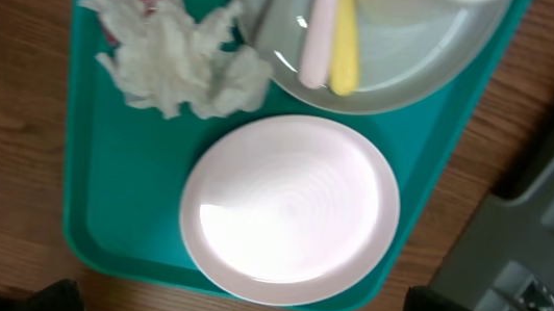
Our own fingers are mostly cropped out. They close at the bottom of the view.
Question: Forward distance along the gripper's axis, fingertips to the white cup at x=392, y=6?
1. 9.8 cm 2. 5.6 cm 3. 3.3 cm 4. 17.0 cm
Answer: 4

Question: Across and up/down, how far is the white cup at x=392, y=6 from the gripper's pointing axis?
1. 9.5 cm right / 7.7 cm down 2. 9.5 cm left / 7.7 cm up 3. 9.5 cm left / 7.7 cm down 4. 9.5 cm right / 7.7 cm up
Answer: 4

